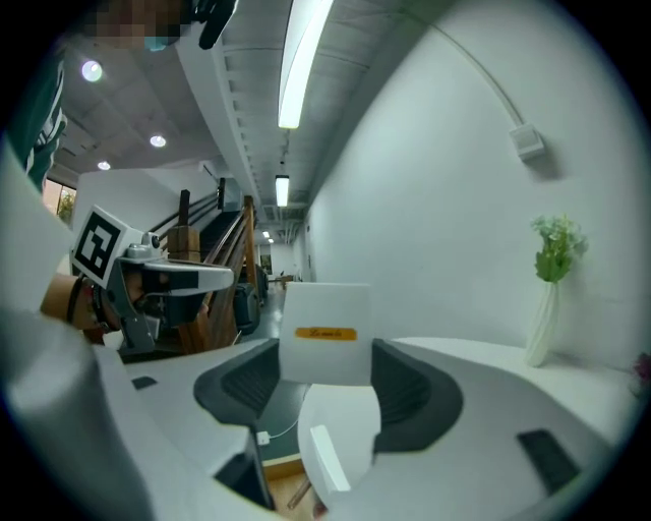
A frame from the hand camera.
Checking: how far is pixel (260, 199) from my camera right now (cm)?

334.9

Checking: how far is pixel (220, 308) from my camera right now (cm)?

138.8

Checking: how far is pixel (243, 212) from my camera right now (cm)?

240.7

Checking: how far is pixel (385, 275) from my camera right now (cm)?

96.1

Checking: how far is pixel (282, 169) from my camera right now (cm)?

230.5

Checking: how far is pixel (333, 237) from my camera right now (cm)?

194.9

